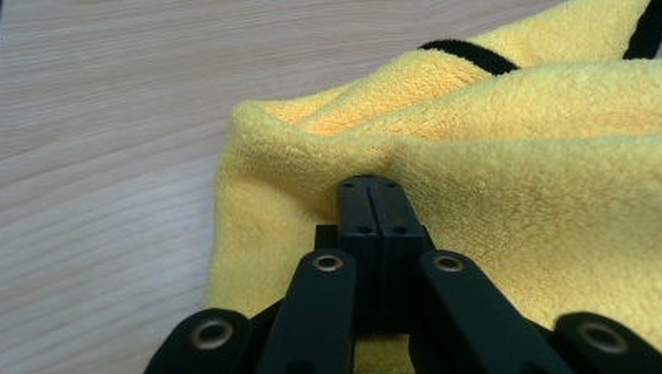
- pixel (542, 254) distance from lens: 4 inches.
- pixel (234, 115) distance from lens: 5 inches.
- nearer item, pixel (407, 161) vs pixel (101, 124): Pixel (407, 161).
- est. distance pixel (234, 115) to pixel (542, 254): 4 inches.
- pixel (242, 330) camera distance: 2 inches.
